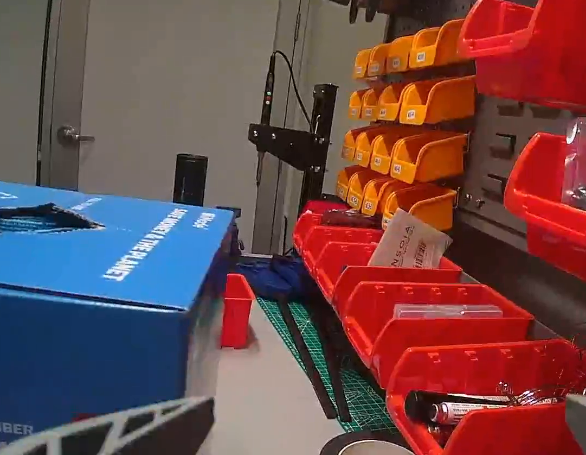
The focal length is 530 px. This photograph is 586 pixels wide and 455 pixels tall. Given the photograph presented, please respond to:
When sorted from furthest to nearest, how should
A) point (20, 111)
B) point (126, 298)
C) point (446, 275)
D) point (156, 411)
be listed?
point (20, 111), point (446, 275), point (126, 298), point (156, 411)

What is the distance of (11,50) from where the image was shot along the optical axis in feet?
7.907

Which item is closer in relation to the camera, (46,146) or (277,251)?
(46,146)

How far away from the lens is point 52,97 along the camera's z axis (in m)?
2.469

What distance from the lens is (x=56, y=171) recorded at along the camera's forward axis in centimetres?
254.4

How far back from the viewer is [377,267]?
1.937 ft

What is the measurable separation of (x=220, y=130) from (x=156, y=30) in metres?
0.523

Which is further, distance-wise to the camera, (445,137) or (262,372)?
(445,137)

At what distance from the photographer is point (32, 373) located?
17.5 centimetres

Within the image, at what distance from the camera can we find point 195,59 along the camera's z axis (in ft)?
8.308

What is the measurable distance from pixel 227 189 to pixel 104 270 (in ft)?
8.184

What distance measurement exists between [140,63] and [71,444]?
262.4cm

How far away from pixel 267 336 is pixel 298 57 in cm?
209.4

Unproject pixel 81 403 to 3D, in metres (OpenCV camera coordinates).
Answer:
(-0.071, 0.057, 0.178)

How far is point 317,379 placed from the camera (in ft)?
2.070

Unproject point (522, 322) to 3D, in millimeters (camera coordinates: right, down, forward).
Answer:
(209, 87, 458)

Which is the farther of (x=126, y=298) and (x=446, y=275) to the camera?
(x=446, y=275)

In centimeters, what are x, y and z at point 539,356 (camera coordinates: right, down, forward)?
(19.7, 10.4, 39.8)

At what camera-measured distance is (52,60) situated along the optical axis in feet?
7.988

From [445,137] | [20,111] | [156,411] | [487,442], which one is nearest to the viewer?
[156,411]

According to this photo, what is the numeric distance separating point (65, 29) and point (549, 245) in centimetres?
259.5

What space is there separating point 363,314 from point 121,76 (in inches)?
89.77

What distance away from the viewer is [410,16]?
37.64 inches
